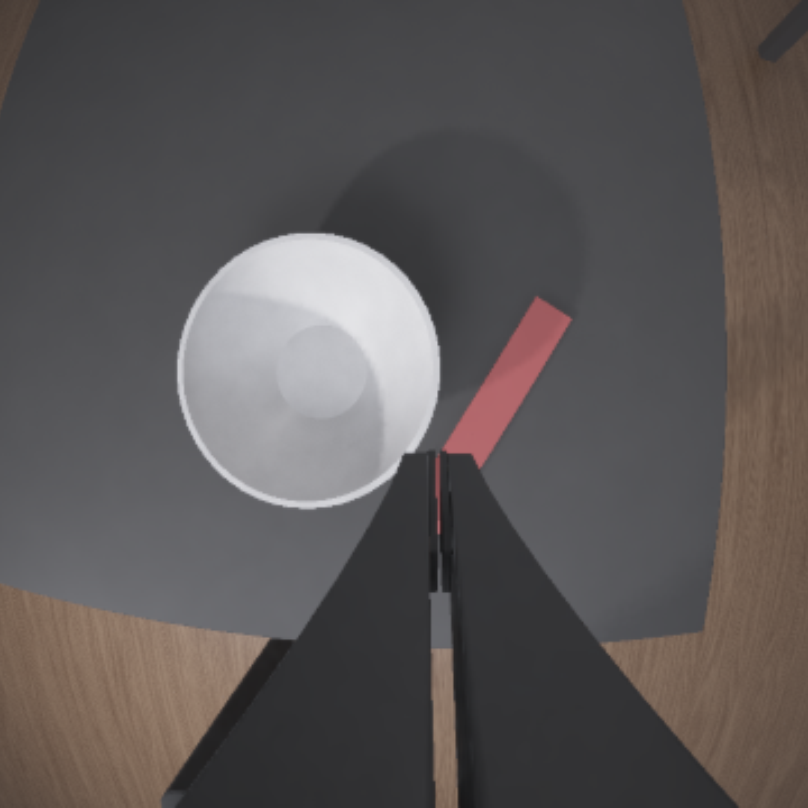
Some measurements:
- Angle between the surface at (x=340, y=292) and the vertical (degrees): 47°
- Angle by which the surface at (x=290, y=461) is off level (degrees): 46°
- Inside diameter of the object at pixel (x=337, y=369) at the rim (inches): 6.8 in
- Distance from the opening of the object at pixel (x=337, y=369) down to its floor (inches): 2.3 in
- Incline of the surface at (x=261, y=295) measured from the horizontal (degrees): 47°
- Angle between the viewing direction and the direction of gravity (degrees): 5°
